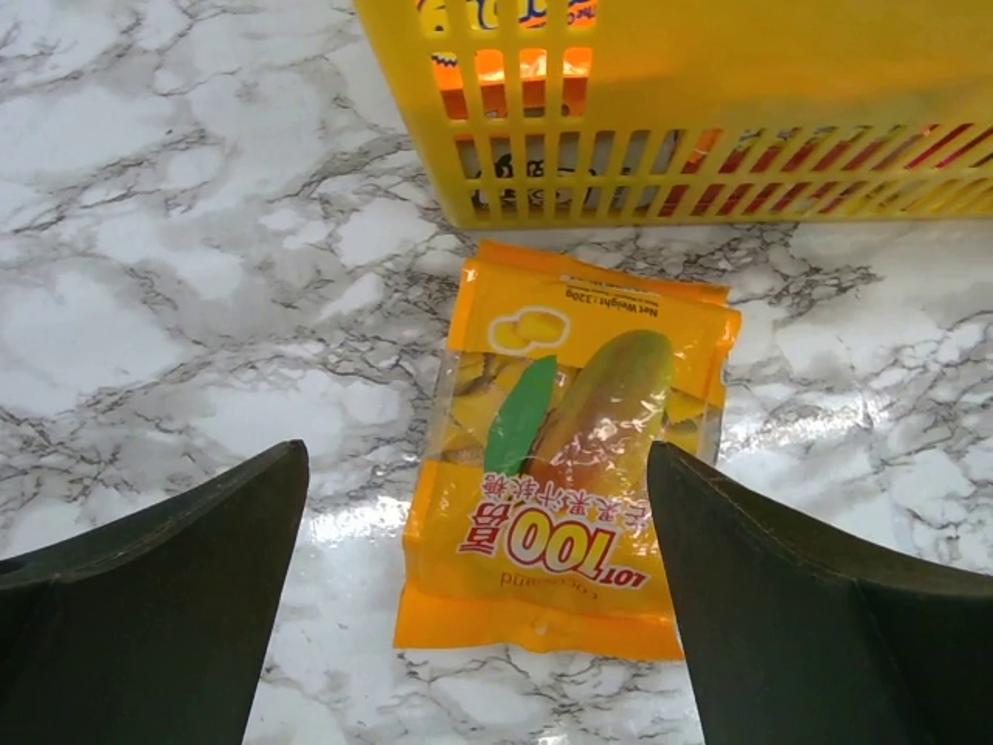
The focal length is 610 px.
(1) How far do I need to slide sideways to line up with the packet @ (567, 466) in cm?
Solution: right by 3.4
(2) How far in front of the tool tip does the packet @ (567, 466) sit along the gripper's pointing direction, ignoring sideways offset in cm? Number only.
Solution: 5.2
